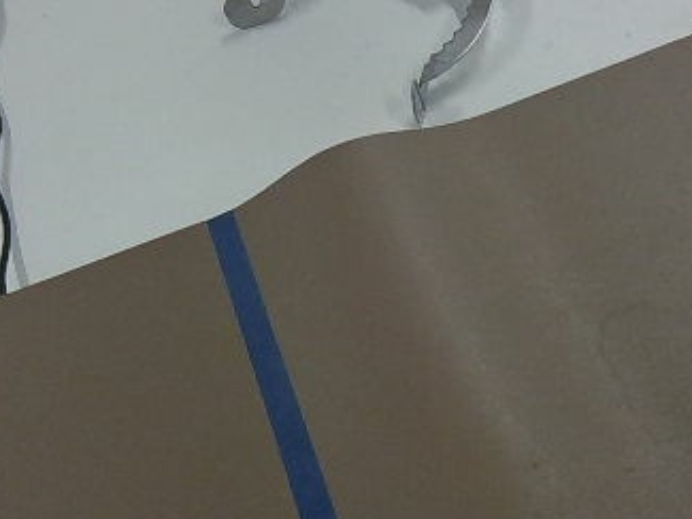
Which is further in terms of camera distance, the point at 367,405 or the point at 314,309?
the point at 314,309

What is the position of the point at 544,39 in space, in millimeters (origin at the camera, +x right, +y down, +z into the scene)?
(104, -116, 525)

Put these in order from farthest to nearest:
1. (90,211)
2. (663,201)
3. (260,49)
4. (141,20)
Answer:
(141,20) → (260,49) → (90,211) → (663,201)

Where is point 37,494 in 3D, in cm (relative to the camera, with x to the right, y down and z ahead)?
(-9.3, 7.1, 30.0)

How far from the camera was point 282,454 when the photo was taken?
290 mm

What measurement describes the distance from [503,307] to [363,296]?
1.79 inches

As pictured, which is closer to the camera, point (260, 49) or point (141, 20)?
point (260, 49)

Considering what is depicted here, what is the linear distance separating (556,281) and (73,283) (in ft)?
0.542

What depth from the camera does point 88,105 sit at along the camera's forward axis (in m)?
0.566

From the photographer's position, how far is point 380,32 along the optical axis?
55.4cm

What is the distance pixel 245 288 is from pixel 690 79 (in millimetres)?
171

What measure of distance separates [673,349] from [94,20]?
1.453 feet

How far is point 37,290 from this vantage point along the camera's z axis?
34.9 centimetres

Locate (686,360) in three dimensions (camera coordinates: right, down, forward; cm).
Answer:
(9.9, 2.9, 28.2)

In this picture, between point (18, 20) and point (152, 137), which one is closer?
point (152, 137)

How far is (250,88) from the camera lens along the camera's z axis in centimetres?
54.8

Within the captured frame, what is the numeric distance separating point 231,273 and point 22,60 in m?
0.331

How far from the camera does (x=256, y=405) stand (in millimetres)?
303

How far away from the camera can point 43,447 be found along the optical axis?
310 mm

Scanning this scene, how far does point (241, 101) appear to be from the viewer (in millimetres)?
544

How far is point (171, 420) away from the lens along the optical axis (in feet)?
1.004

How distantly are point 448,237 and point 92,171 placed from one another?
27.0 cm

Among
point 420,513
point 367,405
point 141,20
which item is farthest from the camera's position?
point 141,20
